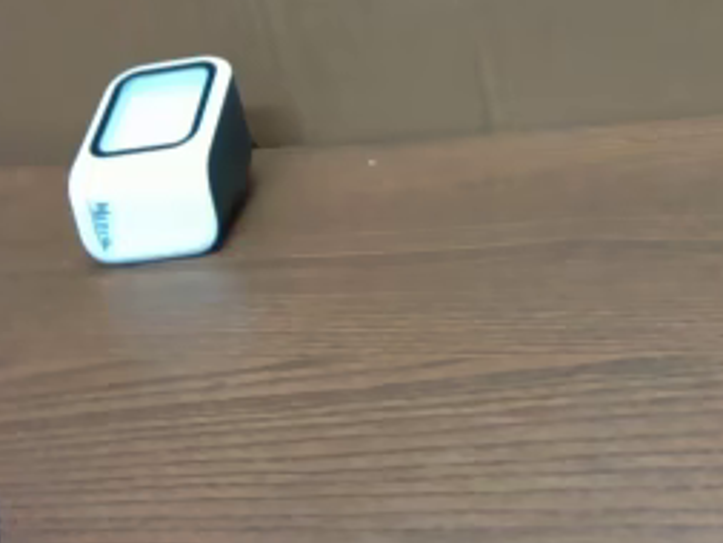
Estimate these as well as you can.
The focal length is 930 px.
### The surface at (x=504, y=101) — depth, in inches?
25.3 inches

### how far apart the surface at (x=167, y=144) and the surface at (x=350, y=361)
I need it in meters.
0.206 meters

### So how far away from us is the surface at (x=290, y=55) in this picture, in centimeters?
67.8 centimeters

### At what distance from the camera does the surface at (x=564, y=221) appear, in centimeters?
51.9 centimeters

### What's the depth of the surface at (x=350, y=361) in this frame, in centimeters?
45.3 centimeters

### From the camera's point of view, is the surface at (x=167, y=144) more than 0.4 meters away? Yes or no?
yes

